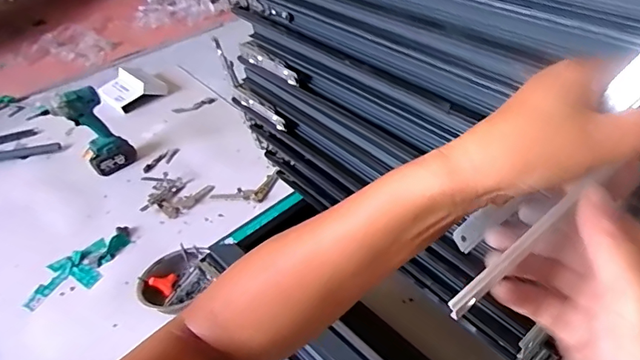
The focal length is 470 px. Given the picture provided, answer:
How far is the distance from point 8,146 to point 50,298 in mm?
834

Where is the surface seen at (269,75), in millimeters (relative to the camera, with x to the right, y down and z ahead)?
(-65, -144, 668)

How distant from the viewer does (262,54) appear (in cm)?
66.1

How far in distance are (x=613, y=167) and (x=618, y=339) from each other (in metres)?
0.086

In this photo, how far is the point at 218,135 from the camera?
159.7cm

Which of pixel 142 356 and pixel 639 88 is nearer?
pixel 639 88

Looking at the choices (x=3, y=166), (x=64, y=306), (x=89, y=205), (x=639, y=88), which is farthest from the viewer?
(x=3, y=166)

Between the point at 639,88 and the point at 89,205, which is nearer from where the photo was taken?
the point at 639,88

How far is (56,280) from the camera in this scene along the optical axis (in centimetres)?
124.8

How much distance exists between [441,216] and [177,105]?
1.704m

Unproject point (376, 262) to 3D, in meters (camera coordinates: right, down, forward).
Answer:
(0.035, 0.050, 0.282)

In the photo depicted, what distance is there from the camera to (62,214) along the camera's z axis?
1.463 meters

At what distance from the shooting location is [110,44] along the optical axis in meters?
2.298

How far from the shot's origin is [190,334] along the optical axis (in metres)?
0.319

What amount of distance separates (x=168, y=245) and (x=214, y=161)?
0.301 metres

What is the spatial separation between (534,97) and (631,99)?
1.90 inches

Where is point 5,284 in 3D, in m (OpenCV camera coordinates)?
(-0.745, 0.254, 1.272)

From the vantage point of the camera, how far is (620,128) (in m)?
0.213

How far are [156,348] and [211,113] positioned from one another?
147.9cm

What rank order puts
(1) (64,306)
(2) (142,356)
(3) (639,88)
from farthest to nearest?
(1) (64,306) > (2) (142,356) > (3) (639,88)

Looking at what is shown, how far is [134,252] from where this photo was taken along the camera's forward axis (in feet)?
4.260

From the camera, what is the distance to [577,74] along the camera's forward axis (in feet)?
0.752

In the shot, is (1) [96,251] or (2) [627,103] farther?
(1) [96,251]
